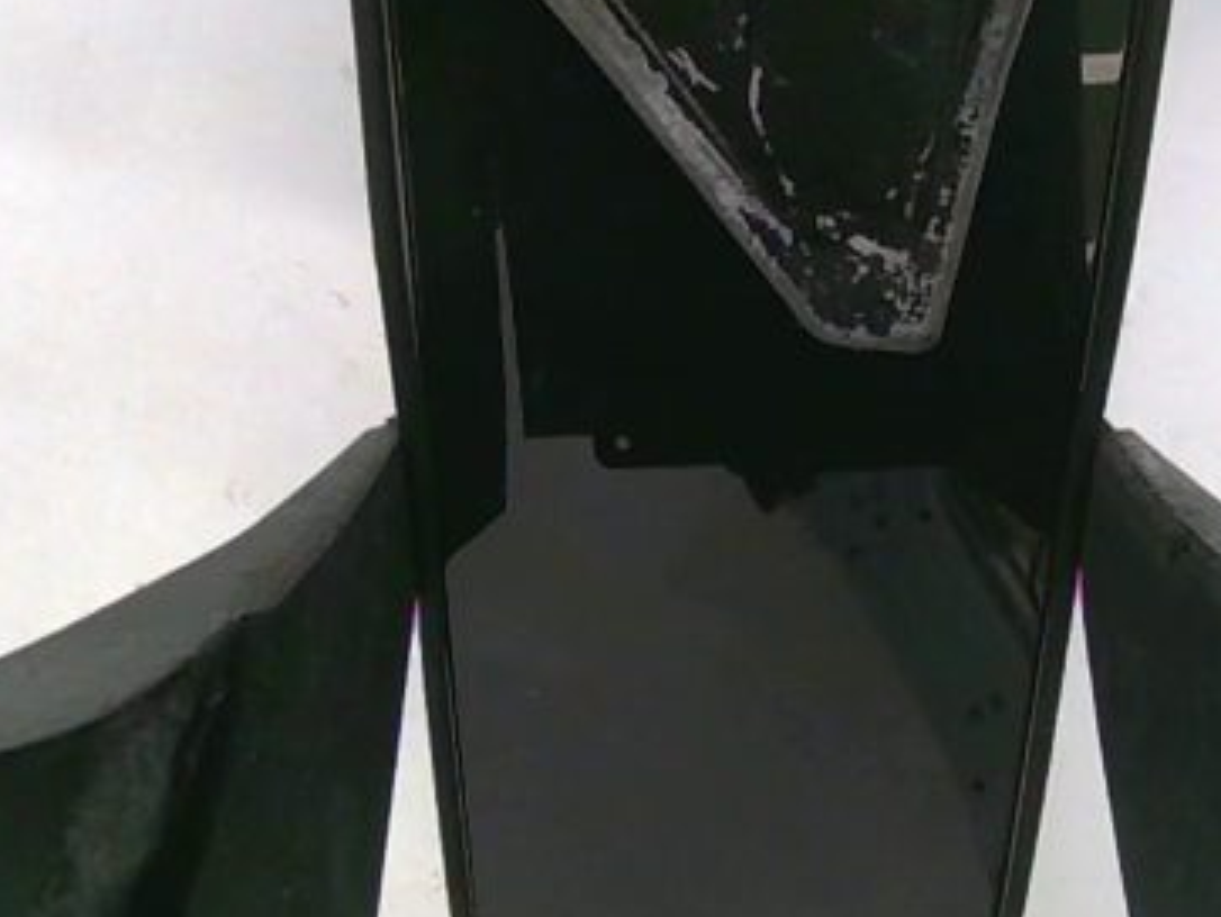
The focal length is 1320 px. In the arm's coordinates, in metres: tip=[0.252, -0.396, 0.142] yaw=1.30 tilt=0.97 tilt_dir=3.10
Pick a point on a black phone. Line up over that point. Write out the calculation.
Black phone: at (750, 568)
Spot straight below the gripper: (764, 449)
Error right in the image ≈ -0.001 m
Error up in the image ≈ -0.013 m
Image right, in the arm's axes = (cos(yaw), sin(yaw)) = (cos(1.30), sin(1.30)) = (0.267, 0.964)
Image up, in the arm's axes = (-sin(yaw), cos(yaw)) = (-0.964, 0.267)
Move = error right · image right + error up · image up = -0.001 · (0.267, 0.964) + (-0.013) · (-0.964, 0.267) = (0.012, -0.004) m
New position = tip + move = (0.252, -0.396) + (0.012, -0.004) = (0.264, -0.400) m
Length of the move = √(0.012² + (-0.004)²) = 0.013 m
Lined up before moving (within 0.02 m)? 0.013 < 0.02, so yes
